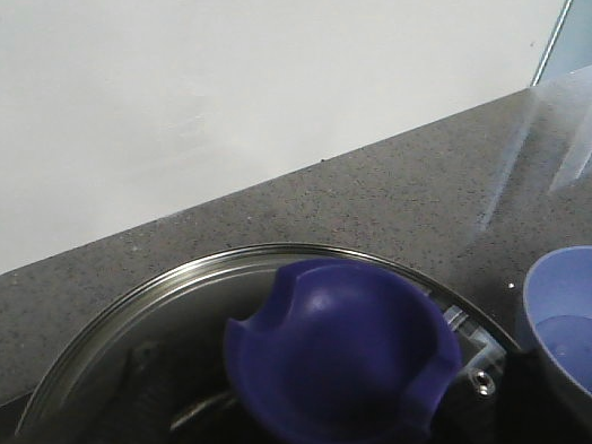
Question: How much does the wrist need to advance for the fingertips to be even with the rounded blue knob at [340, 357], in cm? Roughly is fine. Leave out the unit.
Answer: 3

